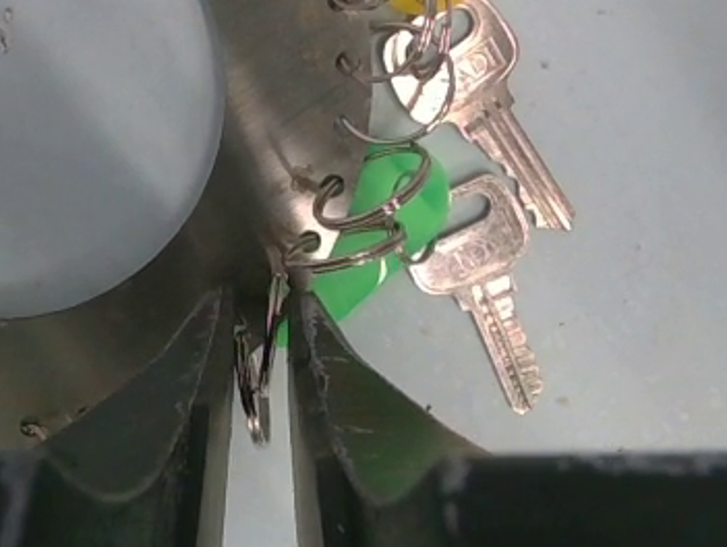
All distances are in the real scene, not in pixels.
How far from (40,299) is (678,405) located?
0.449 ft

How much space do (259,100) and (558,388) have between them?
88 mm

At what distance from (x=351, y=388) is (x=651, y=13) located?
10.2 centimetres

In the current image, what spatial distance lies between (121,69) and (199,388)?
71mm

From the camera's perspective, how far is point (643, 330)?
179mm

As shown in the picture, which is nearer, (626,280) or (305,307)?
(305,307)

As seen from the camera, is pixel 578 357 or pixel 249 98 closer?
pixel 249 98

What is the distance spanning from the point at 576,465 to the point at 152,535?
0.03 m

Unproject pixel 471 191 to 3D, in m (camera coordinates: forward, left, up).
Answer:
(0.162, -0.021, 0.016)

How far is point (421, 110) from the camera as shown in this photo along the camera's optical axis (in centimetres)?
15.4

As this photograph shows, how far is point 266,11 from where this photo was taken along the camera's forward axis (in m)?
0.14

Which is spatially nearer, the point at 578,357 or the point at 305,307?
the point at 305,307

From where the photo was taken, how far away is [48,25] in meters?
0.14

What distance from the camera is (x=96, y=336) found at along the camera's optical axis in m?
0.15

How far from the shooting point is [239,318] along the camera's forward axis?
156 mm

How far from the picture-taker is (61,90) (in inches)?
5.56

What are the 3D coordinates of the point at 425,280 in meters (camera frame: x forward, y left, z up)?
(0.166, -0.012, -0.001)

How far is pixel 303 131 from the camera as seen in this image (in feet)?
0.49

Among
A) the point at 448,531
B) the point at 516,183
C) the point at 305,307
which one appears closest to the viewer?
the point at 448,531

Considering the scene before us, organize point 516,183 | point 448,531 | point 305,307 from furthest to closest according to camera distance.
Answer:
point 516,183 → point 305,307 → point 448,531

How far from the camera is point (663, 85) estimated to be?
0.16 m

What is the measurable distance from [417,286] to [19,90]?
8.6cm

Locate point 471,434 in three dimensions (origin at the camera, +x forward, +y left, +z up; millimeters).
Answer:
(179, -22, -34)
